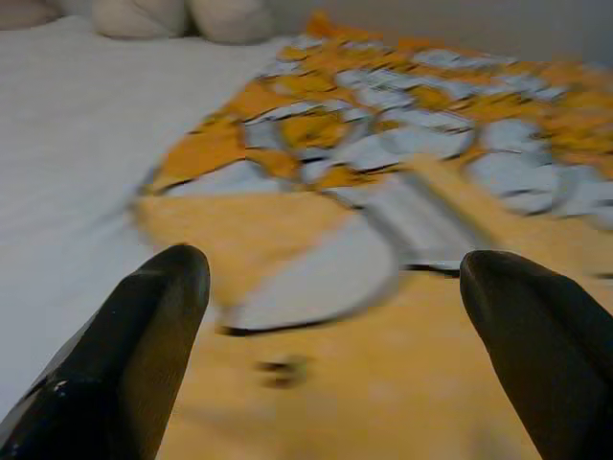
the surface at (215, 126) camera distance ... 544mm
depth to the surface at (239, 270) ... 280mm
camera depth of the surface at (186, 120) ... 579mm
